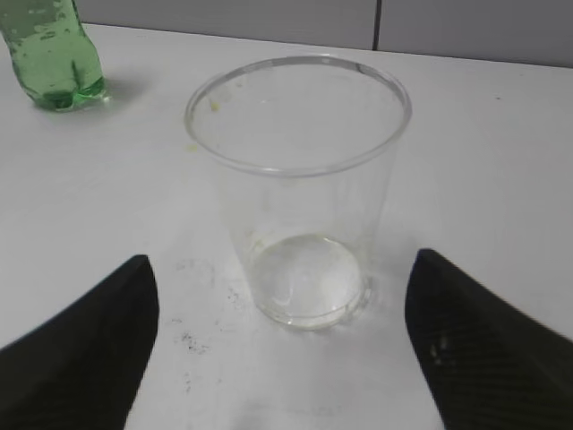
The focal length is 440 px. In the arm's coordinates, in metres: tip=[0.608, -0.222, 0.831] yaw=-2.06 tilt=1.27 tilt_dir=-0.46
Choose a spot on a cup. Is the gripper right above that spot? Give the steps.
Cup: pixel (301, 132)
Going straight down, the gripper lands at: (302, 396)
Offset right in the picture ≈ 0.009 m
Offset up in the picture ≈ 0.099 m
Picture right, in the arm's axes = (cos(yaw), sin(yaw)) = (cos(-2.06), sin(-2.06)) = (-0.470, -0.883)
Picture up, in the arm's axes = (-sin(yaw), cos(yaw)) = (0.883, -0.470)
Move = offset right × picture right + offset up × picture up = 0.009 × (-0.470, -0.883) + 0.099 × (0.883, -0.470) = (0.083, -0.054) m
Goal = tip + move = (0.608, -0.222) + (0.083, -0.054) = (0.691, -0.276) m
Length of the move = √(0.083² + (-0.054)²) = 0.099 m
Lined up (within 0.02 m)? 0.099 ≥ 0.02, so no
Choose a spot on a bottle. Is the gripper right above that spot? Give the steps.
Bottle: pixel (52, 51)
Going straight down, the gripper lands at: (302, 396)
Offset right in the picture ≈ -0.162 m
Offset up in the picture ≈ 0.234 m
Picture right, in the arm's axes = (cos(yaw), sin(yaw)) = (cos(-2.06), sin(-2.06)) = (-0.470, -0.883)
Picture up, in the arm's axes = (-sin(yaw), cos(yaw)) = (0.883, -0.470)
Move = offset right × picture right + offset up × picture up = -0.162 × (-0.470, -0.883) + 0.234 × (0.883, -0.470) = (0.283, 0.033) m
Goal = tip + move = (0.608, -0.222) + (0.283, 0.033) = (0.891, -0.189) m
Length of the move = √(0.283² + 0.033²) = 0.285 m
Lined up (within 0.02 m)? 0.285 ≥ 0.02, so no
